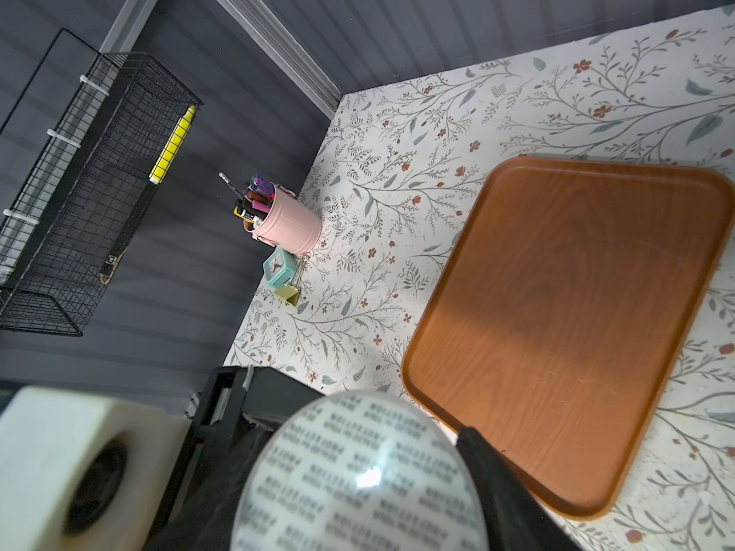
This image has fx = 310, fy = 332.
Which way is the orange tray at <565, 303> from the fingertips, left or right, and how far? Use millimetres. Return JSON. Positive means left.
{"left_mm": -196}
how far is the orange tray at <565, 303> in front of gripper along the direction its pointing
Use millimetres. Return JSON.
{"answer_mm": 200}
